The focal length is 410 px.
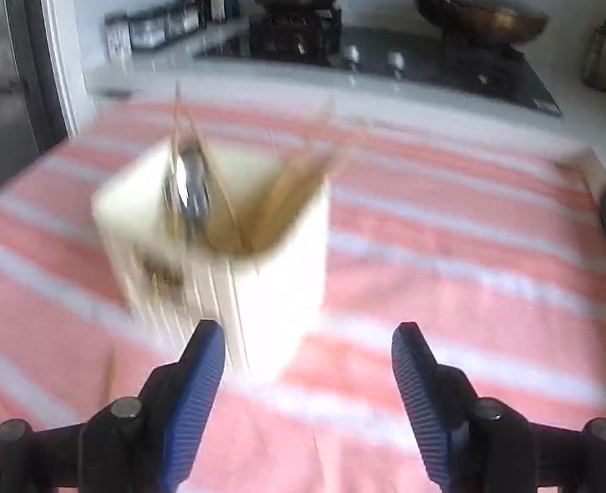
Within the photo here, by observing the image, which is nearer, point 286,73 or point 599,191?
point 599,191

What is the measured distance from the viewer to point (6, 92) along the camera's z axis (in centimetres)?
81.8

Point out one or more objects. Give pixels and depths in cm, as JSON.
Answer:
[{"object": "metal spoon", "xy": [188, 180], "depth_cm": 35.9}]

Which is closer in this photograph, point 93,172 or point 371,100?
point 93,172

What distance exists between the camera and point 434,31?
1.011 m

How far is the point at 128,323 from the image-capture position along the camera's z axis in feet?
1.163

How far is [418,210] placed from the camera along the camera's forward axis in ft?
1.597

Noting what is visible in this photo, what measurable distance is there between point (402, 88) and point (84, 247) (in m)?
0.566

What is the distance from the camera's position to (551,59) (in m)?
0.925

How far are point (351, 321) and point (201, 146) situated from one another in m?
0.207

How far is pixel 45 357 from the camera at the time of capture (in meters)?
0.317

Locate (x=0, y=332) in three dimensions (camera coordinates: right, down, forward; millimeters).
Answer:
(-311, 95, 330)

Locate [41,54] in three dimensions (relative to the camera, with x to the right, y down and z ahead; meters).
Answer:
(-0.585, -0.415, 0.693)

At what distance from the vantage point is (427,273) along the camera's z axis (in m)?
0.405

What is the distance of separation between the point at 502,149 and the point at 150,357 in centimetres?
59.7

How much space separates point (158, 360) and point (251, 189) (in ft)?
0.558

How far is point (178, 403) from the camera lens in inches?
3.22
